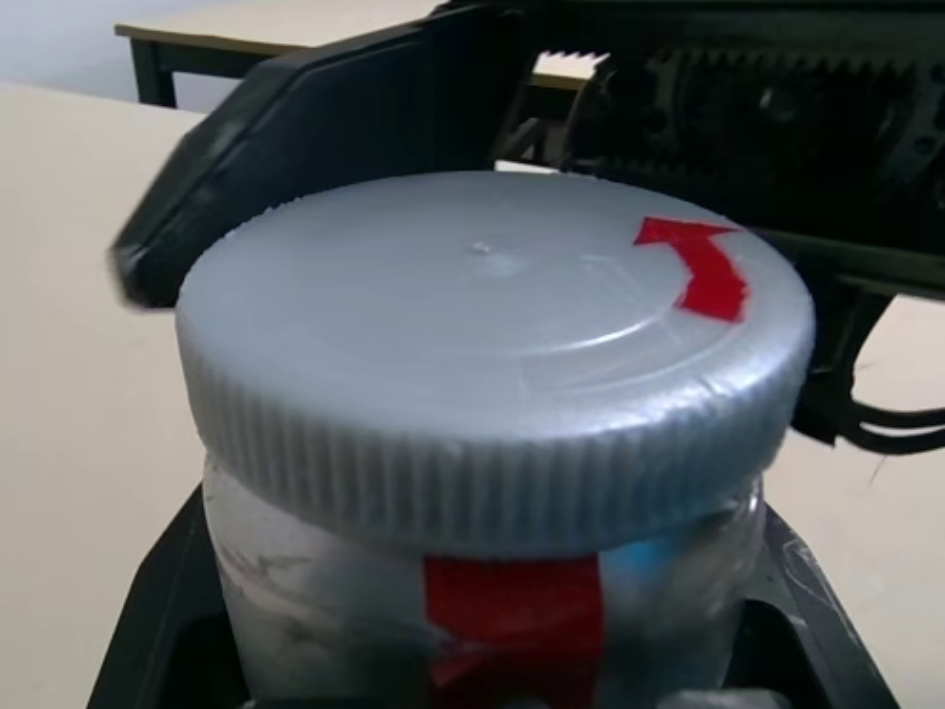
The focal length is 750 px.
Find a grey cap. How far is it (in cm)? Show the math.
Location: (476, 362)
Edges: (185, 364), (805, 364)
Apparent span = 805 − 185 = 620 px
Physical span ≈ 5.5 cm
Distance = focal length × physical span / apparent span = 750 × 5.5 / 620 = 6.7 cm
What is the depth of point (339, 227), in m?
0.085
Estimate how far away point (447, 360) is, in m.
0.062
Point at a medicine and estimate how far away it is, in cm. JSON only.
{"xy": [493, 398], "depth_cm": 5.8}
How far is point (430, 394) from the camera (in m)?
0.059
